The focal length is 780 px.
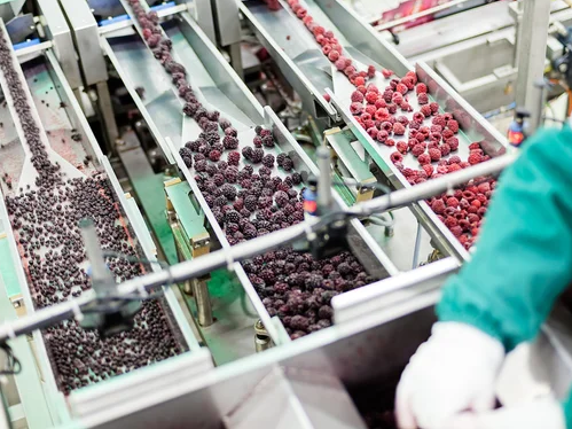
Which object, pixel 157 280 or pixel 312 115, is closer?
pixel 157 280

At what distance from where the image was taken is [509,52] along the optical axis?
391 centimetres

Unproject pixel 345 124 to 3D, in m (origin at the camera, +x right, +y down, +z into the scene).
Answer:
(0.25, -0.37, 3.25)

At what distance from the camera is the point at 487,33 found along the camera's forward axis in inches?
154

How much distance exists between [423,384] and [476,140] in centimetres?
161

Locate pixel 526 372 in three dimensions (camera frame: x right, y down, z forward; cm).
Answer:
(50, 33, 162)

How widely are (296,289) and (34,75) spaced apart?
5.95ft

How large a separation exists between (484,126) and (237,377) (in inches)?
65.1

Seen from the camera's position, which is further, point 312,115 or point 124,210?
point 312,115

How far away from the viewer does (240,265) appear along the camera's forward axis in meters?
2.55

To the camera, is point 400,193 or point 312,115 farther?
point 312,115

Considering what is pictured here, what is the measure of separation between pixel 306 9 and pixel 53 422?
2174mm

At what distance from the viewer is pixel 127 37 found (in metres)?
3.71

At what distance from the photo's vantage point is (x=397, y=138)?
3014 mm

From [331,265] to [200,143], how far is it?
820 millimetres

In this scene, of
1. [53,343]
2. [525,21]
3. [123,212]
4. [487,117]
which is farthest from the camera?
[487,117]

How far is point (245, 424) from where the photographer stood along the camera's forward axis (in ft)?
5.43

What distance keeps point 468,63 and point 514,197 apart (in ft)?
8.49

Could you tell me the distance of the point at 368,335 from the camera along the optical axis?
5.57 ft

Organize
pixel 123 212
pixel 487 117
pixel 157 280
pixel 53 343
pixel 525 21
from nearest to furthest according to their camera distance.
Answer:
pixel 157 280 < pixel 53 343 < pixel 123 212 < pixel 525 21 < pixel 487 117

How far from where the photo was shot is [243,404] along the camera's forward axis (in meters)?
1.67

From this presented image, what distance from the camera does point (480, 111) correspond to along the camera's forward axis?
403cm

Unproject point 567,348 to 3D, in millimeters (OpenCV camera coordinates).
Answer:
(557, 264, 1542)
